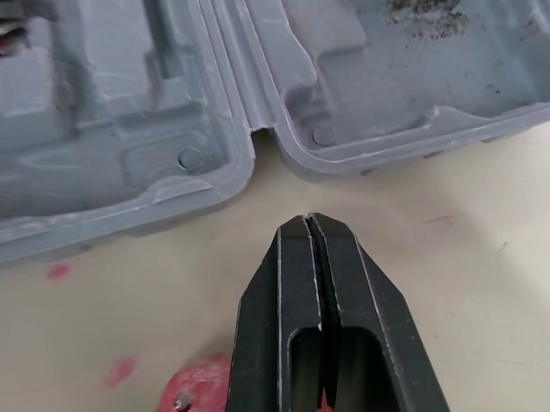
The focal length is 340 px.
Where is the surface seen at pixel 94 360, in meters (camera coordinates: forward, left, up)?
(0.093, 0.052, -0.043)

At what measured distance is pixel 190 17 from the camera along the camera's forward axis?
10.8cm

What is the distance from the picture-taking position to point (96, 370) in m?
0.092

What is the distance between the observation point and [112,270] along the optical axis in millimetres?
100

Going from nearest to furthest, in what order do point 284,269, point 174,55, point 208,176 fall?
point 284,269
point 208,176
point 174,55

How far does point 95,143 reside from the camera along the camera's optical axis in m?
0.110

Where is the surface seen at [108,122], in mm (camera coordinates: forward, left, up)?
(111, 58, 29)

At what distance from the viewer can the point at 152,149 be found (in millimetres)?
111

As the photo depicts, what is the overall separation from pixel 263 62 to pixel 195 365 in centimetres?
9.4

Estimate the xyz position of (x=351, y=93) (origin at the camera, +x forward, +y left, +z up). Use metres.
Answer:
(0.125, -0.027, 0.043)

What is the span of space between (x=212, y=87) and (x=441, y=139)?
0.242 feet

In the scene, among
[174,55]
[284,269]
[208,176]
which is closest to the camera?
[284,269]

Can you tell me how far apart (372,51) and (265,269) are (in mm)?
104

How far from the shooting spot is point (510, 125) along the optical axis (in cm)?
11.3

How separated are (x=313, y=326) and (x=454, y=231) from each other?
0.089m

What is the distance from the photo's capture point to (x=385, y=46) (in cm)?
13.2

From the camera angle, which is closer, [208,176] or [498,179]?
[208,176]

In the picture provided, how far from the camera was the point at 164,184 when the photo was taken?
0.089 m

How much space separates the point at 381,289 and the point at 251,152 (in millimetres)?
52

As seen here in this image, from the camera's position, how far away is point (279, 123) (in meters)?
0.099

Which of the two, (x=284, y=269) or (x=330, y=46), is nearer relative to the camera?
(x=284, y=269)
